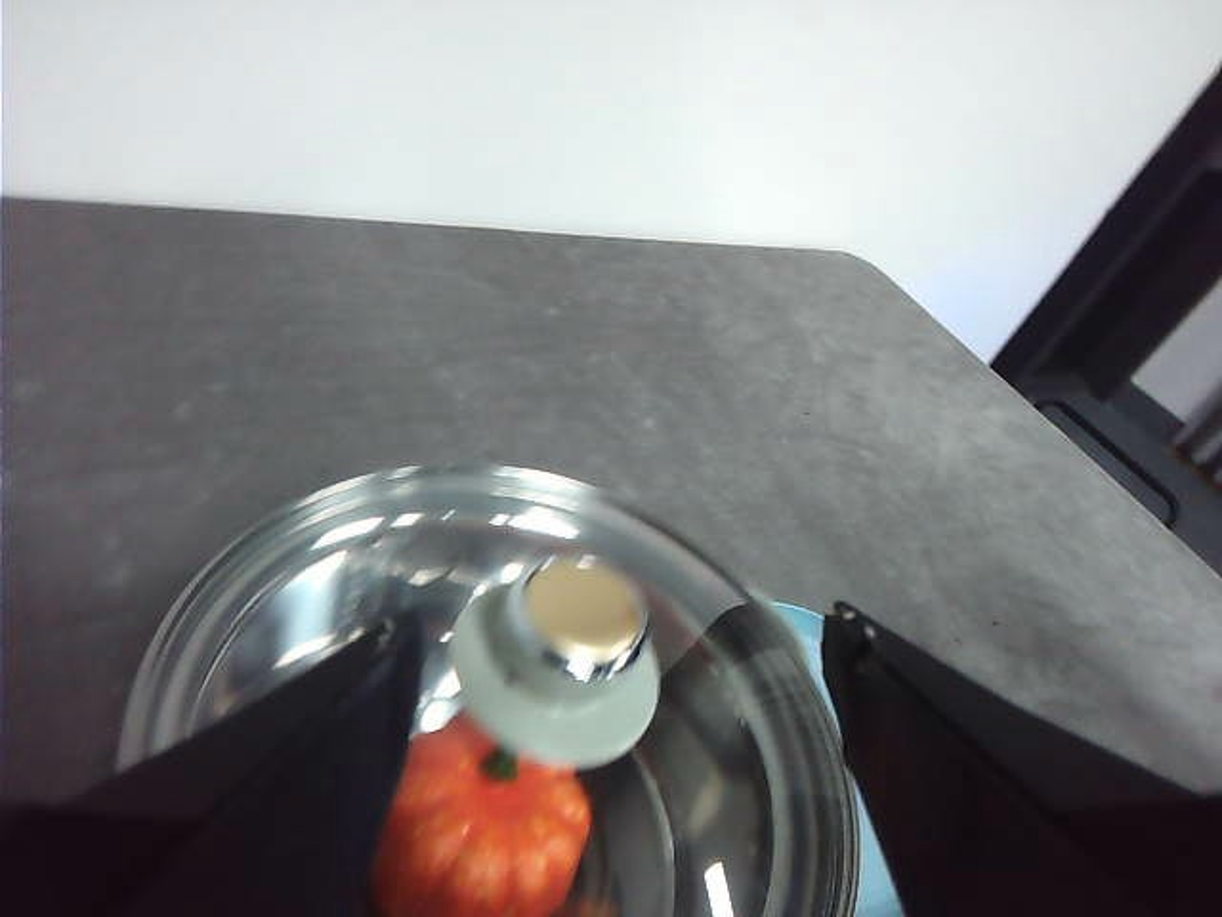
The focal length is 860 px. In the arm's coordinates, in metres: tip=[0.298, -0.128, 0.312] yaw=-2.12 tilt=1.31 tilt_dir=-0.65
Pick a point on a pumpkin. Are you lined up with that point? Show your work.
Pumpkin: at (480, 843)
Spot straight below the gripper: below the image
Error right in the image ≈ 0.016 m
Error up in the image ≈ 0.077 m
Image right, in the arm's axes = (cos(yaw), sin(yaw)) = (cos(-2.12), sin(-2.12)) = (-0.522, -0.853)
Image up, in the arm's axes = (-sin(yaw), cos(yaw)) = (0.853, -0.522)
Move = error right · image right + error up · image up = 0.016 · (-0.522, -0.853) + 0.077 · (0.853, -0.522) = (0.057, -0.054) m
New position = tip + move = (0.298, -0.128) + (0.057, -0.054) = (0.355, -0.182) m
Length of the move = √(0.057² + (-0.054)²) = 0.079 m
Lined up (within 0.02 m)? 0.079 ≥ 0.02, so no
